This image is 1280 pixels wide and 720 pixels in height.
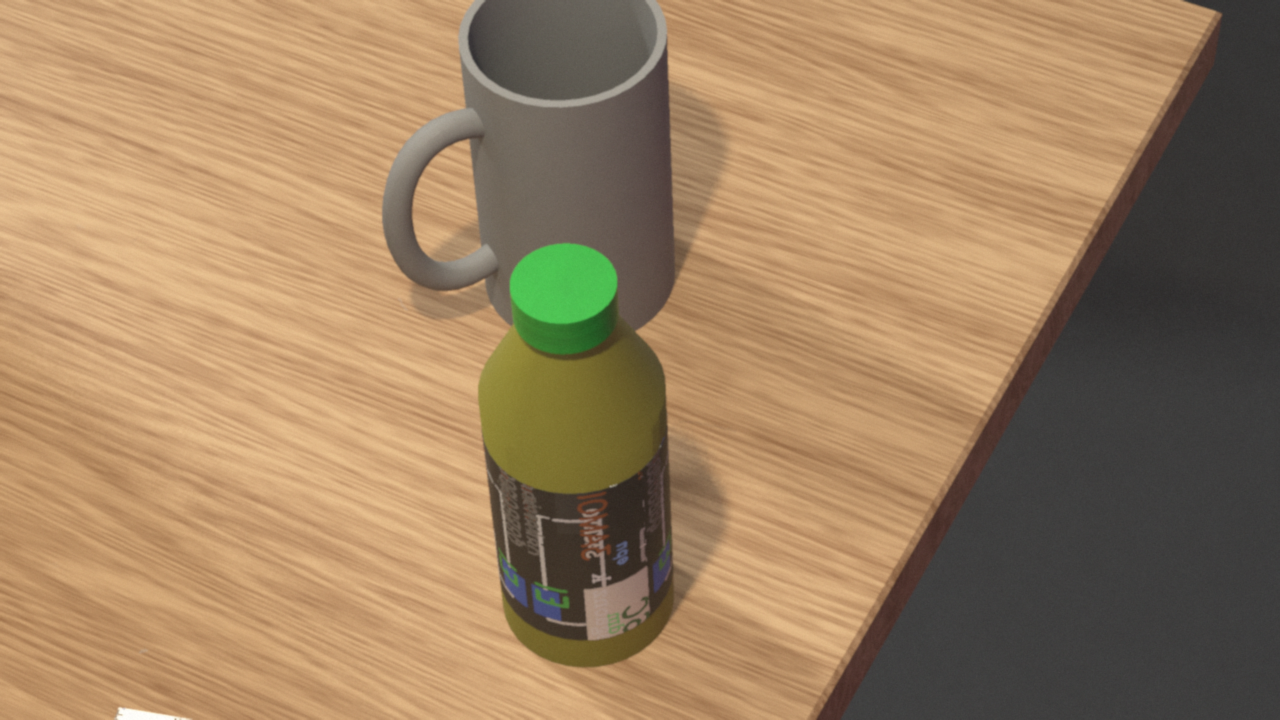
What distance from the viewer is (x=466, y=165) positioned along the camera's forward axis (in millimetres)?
1016

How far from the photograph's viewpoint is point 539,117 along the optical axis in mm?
876

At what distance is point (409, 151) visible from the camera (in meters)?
0.89

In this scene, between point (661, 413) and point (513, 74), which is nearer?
point (661, 413)

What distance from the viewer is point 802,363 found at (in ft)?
3.12

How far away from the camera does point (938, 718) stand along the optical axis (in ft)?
6.23

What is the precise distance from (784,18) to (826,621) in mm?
279

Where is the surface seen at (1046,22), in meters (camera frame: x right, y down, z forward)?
(0.154, -0.128, 1.056)

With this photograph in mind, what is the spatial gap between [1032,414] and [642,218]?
118.5cm

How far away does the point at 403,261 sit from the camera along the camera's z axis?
0.92 meters

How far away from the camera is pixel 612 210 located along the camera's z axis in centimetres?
91.1

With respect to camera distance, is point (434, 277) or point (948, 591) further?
point (948, 591)

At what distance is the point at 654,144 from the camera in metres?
0.91

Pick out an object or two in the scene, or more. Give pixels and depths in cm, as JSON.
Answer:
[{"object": "mug", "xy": [554, 148], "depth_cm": 88.5}]

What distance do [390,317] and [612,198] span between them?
0.350 feet

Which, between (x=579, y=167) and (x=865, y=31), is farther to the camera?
(x=865, y=31)

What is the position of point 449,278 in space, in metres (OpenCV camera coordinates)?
(-0.064, -0.027, 0.937)

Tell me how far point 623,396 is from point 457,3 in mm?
325
